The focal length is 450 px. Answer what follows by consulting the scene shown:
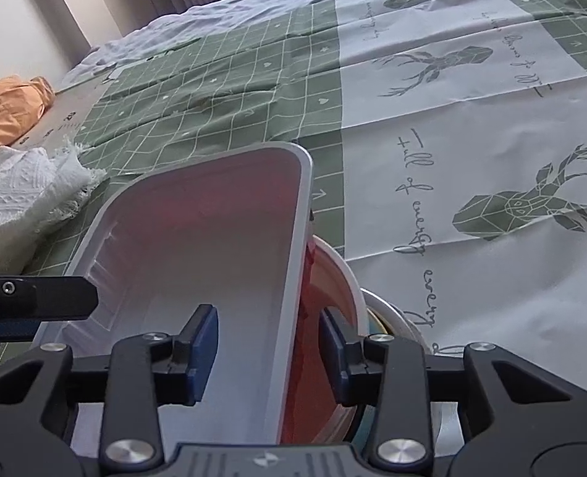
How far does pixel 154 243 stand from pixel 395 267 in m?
0.196

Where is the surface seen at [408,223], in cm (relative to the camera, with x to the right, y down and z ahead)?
(9.6, -1.2, 37.7)

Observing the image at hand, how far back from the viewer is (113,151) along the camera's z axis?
0.693m

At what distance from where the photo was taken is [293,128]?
550 millimetres

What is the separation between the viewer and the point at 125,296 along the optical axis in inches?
7.92

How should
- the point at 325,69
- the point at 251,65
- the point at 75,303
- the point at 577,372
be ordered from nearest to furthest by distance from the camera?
1. the point at 75,303
2. the point at 577,372
3. the point at 325,69
4. the point at 251,65

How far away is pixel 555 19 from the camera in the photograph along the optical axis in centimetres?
53.5

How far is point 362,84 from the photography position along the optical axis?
0.578m

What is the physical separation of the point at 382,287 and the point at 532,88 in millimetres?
298

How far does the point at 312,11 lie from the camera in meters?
0.881

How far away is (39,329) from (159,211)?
0.081m

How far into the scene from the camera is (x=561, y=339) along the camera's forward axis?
255 millimetres

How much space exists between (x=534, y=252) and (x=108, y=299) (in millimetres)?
286

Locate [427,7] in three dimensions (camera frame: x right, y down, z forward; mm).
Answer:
(237, -392, 700)

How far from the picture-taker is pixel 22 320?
159 mm

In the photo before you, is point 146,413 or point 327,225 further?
point 327,225

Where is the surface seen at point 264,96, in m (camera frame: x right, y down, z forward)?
(-0.041, -0.206, 0.647)

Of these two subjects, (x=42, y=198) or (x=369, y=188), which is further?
(x=42, y=198)

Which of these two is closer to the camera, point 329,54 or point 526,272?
point 526,272

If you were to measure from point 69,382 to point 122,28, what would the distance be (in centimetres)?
216.6

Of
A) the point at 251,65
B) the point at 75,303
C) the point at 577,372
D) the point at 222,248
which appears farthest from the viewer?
the point at 251,65

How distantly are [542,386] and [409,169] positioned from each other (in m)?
0.368

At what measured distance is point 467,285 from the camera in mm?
315
